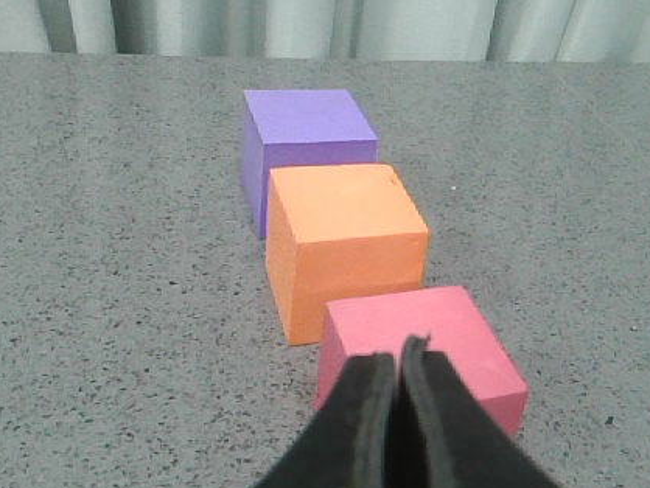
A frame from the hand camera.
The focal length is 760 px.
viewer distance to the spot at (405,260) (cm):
34.0
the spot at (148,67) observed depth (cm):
57.6
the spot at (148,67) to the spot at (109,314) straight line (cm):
27.0
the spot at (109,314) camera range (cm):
36.3
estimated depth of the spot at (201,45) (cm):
62.0
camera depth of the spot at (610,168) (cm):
51.8
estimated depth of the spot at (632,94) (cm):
62.6
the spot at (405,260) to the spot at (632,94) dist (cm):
38.7
